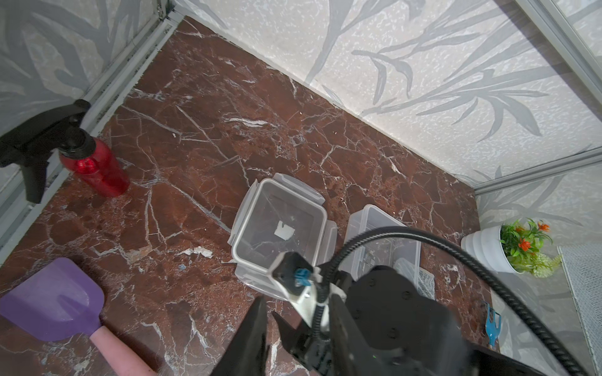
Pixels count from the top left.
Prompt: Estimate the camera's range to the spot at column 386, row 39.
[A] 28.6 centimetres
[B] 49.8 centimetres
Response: B

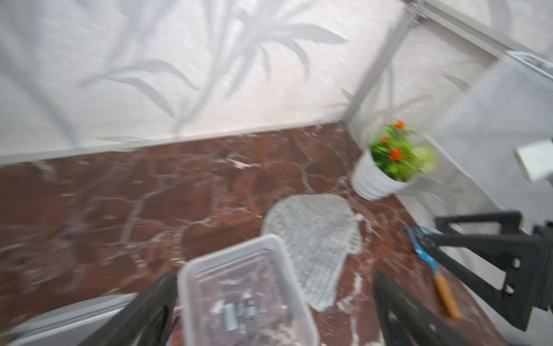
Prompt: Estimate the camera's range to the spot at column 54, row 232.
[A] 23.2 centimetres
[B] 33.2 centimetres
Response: B

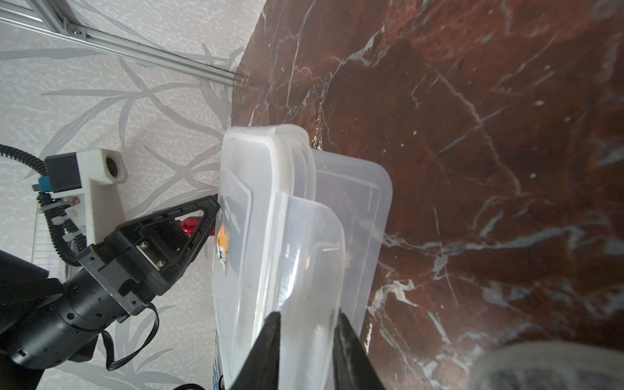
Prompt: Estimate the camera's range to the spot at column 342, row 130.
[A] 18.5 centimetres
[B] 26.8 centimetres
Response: A

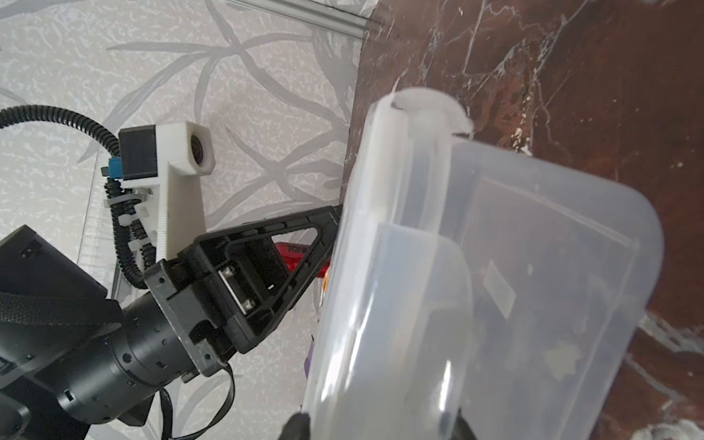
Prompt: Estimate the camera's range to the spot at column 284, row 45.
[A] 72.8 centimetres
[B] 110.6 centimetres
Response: A

